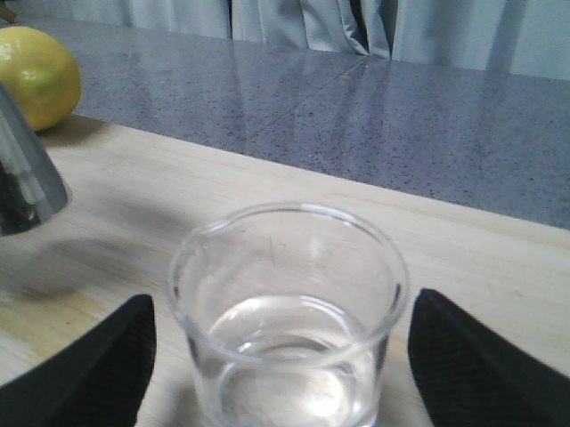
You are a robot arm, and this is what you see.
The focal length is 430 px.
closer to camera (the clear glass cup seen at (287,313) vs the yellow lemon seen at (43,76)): The clear glass cup
